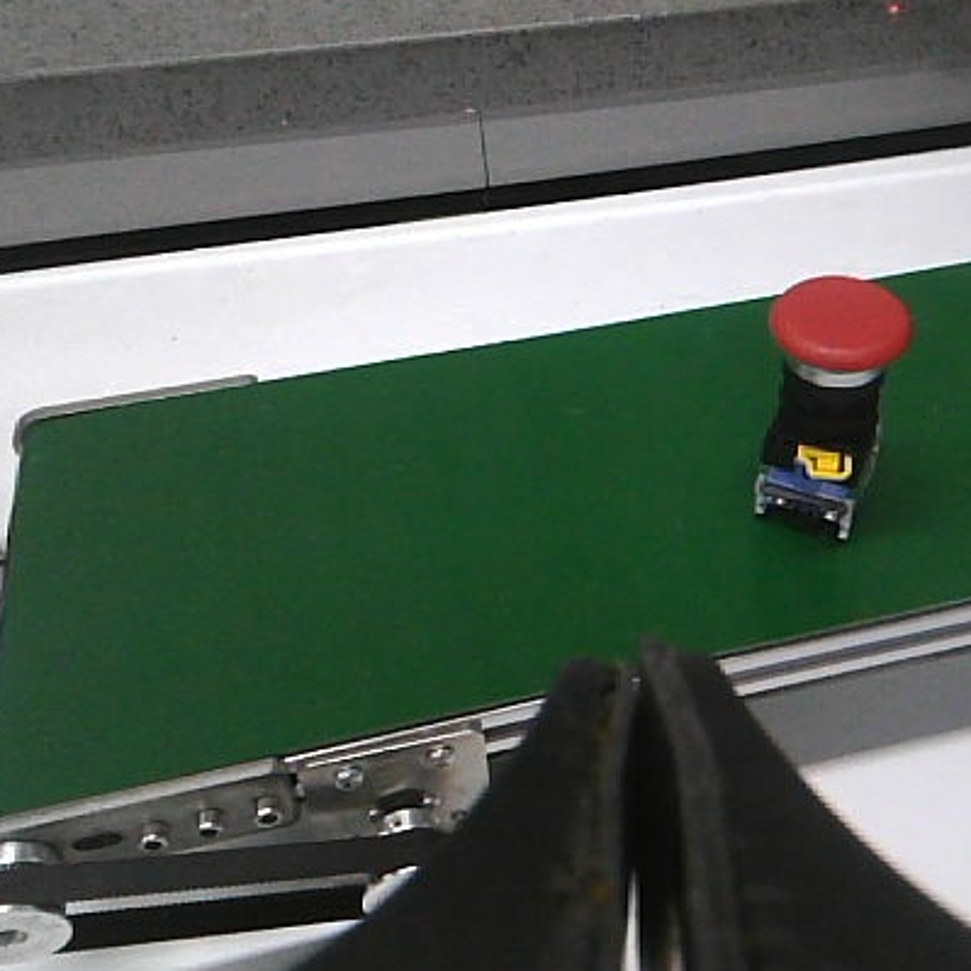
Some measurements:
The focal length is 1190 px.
**need width of the red button near column 835, row 322
(in millimetres) Leave out the unit.**
36

